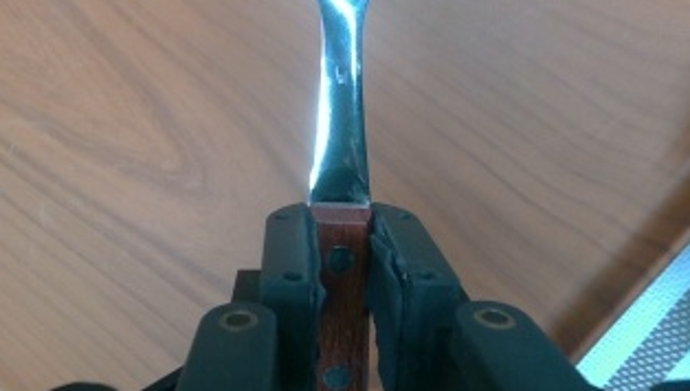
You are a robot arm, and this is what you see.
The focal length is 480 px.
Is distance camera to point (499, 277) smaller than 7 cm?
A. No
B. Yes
A
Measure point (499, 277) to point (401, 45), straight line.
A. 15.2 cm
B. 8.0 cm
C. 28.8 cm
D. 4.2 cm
B
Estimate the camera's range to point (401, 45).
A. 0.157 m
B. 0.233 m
A
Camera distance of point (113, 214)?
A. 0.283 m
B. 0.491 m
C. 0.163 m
C
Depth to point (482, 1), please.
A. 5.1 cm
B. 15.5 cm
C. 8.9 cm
B
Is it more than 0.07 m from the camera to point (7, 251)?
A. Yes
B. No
A
